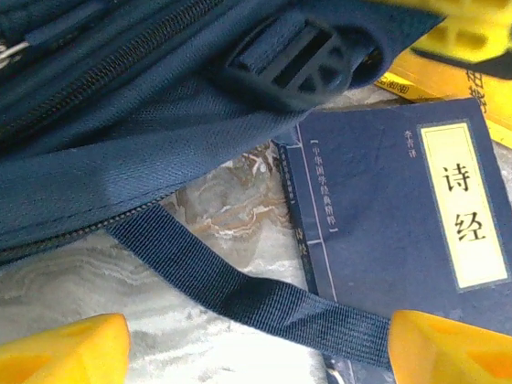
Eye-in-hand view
If a laser pointer's dot moved from the navy book at (x=412, y=225) to the loose strap at (x=248, y=293) on a screen displaying this picture, would it travel right or left? left
A vertical partition drawn in the image halfway between the navy book at (x=412, y=225) and the loose strap at (x=248, y=293) splits the picture in two. Which part holds the navy book at (x=412, y=225): left or right? right
